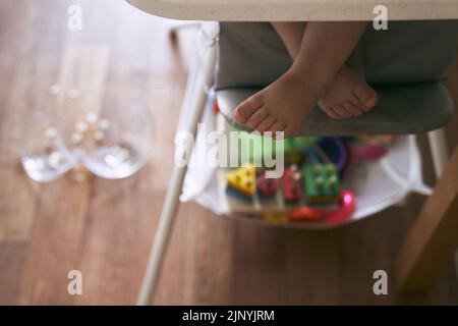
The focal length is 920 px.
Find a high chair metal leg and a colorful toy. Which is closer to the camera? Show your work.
High chair metal leg: at (176, 180), depth ≈ 143.7 cm
Colorful toy: at (322, 183), depth ≈ 167.6 cm
Depths: 143.7 < 167.6
Closer: high chair metal leg
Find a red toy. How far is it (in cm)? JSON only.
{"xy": [291, 184], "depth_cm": 168.9}
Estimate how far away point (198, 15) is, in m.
1.096
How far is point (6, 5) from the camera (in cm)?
200.8
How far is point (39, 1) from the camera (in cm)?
201.9
